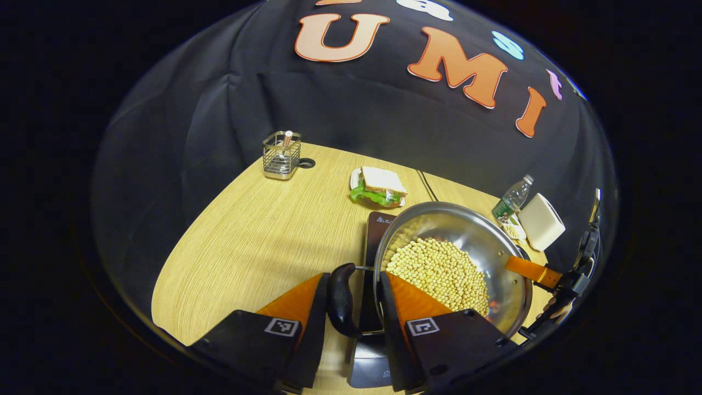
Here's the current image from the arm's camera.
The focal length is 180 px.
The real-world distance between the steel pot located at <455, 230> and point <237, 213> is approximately 398 mm.
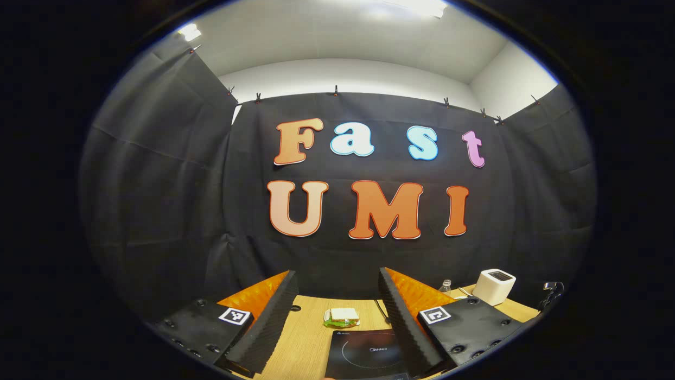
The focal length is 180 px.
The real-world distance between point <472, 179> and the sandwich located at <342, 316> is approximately 977 mm.
